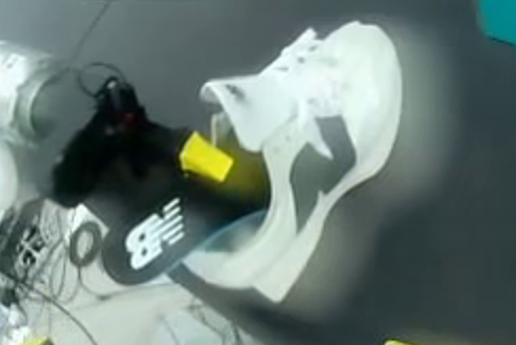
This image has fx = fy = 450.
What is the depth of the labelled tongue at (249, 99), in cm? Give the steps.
Physical size ≈ 5.2 cm
Edges: (232, 78), (275, 131)
Size in pixels = √((275 - 232)² + (131 - 78)²) = 68 px
Distance from the camera = focal length × physical size / size in pixels = 450 × 5.2 / 68 = 34.4 cm
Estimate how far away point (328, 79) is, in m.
0.372
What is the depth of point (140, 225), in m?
0.351
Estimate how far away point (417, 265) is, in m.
0.354
